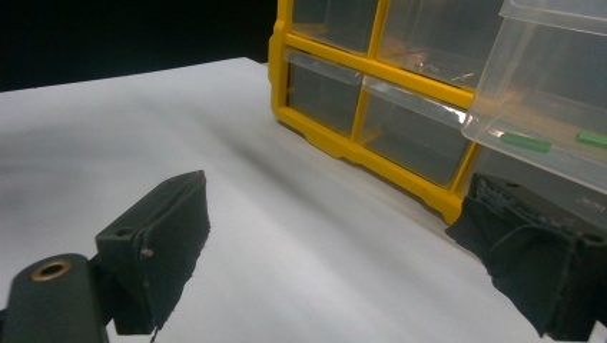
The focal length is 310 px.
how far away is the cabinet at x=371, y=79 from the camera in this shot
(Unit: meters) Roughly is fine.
The depth is 0.31 meters.
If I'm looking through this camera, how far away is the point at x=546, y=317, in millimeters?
Estimated at 64 millimeters.
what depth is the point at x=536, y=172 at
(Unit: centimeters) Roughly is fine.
That's 24 centimeters.
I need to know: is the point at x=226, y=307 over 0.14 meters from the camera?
Yes
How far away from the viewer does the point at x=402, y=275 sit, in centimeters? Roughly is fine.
I'd estimate 25 centimeters.
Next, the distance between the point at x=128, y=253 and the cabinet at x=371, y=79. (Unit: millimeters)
Just about 290 millimeters.
